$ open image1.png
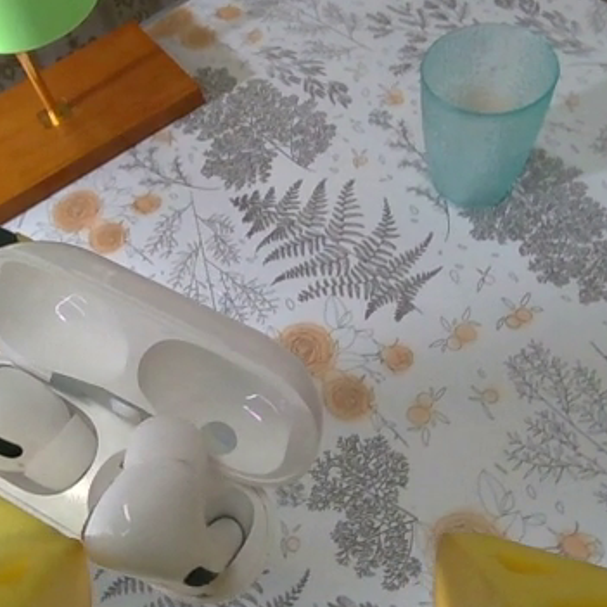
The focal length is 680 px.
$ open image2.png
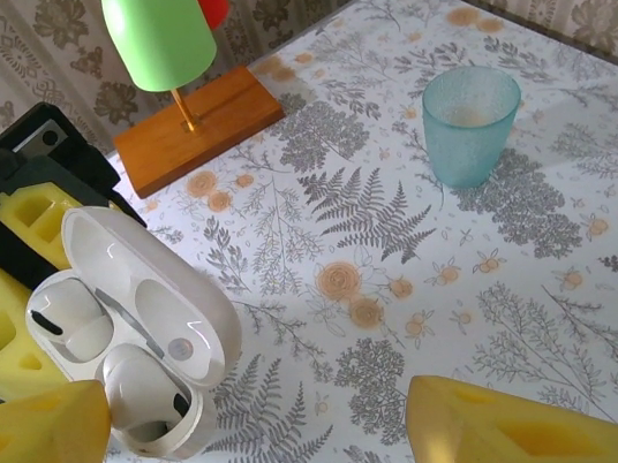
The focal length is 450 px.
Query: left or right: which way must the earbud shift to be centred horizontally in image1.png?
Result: right
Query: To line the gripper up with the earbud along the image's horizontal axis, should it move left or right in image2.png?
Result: left
